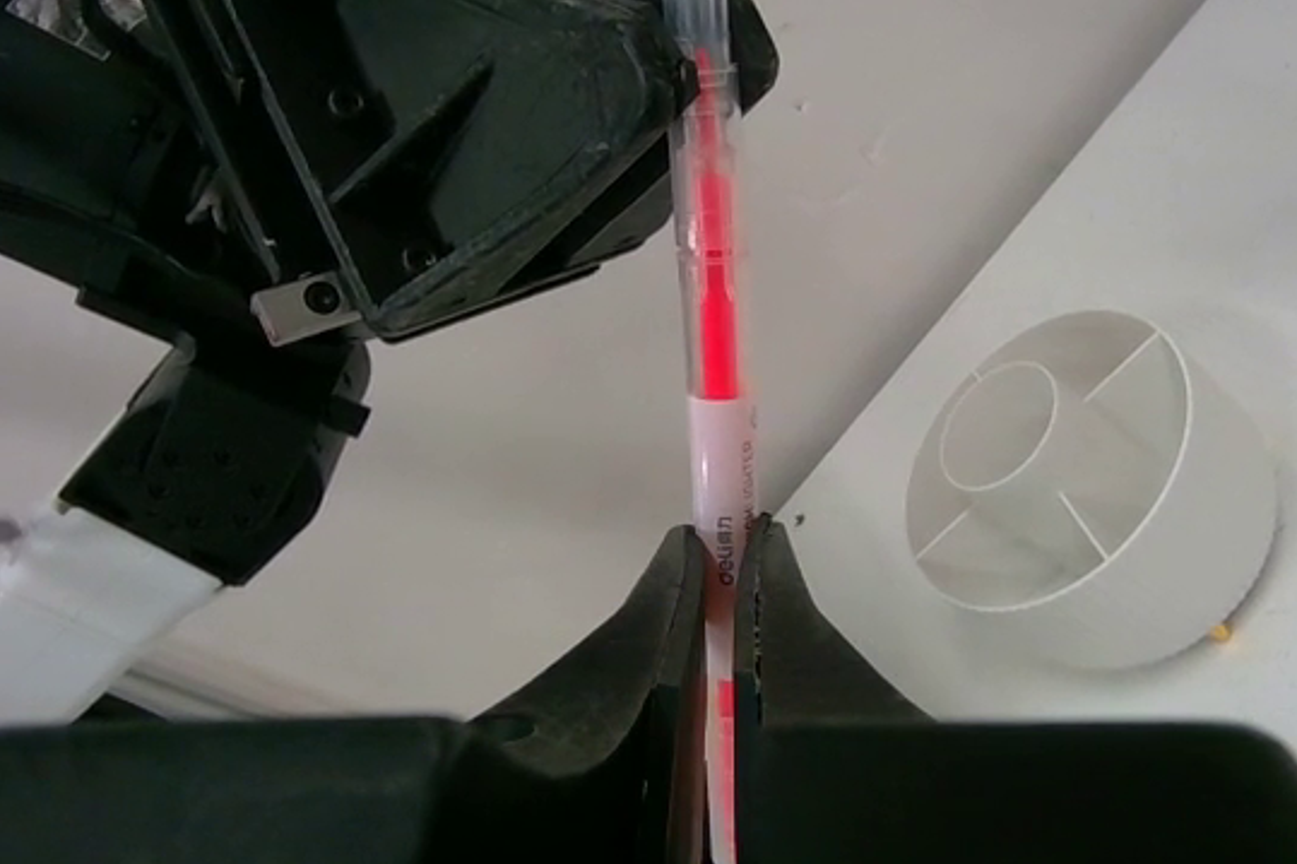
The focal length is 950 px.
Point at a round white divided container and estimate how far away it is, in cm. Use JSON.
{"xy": [1091, 492], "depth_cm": 38.5}
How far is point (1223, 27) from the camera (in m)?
0.605
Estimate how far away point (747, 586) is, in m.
0.116
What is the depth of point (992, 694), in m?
0.480
